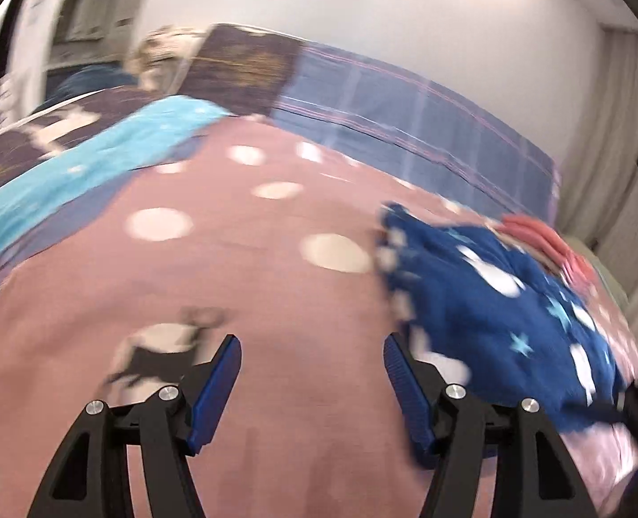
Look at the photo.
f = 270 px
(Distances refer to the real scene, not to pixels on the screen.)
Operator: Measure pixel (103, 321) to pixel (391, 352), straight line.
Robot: ~18.2 cm
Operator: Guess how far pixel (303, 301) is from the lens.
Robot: Depth: 20.7 cm.
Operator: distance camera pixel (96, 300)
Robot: It's 15.1 cm away.
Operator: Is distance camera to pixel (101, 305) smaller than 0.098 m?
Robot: No.
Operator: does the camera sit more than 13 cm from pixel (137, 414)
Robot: No.
